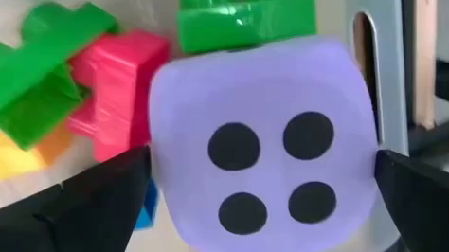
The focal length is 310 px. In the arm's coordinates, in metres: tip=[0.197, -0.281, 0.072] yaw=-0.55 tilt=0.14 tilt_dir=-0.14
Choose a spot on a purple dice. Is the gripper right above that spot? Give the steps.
Purple dice: pixel (262, 116)
Where the gripper would land: (265, 159)
Gap right in the image ≈ -0.002 m
Gap up in the image ≈ 0.016 m
Image right, in the arm's axes = (cos(yaw), sin(yaw)) = (cos(-0.55), sin(-0.55)) = (0.853, -0.523)
Image up, in the arm's axes = (-sin(yaw), cos(yaw)) = (0.523, 0.853)
Move = gap right × image right + gap up × image up = -0.002 × (0.853, -0.523) + 0.016 × (0.523, 0.853) = (0.007, 0.015) m
New position = tip + move = (0.197, -0.281) + (0.007, 0.015) = (0.204, -0.266) m
Distance to move = √(0.007² + 0.015²) = 0.017 m
Lined up (within 0.02 m)? 0.017 < 0.02, so yes
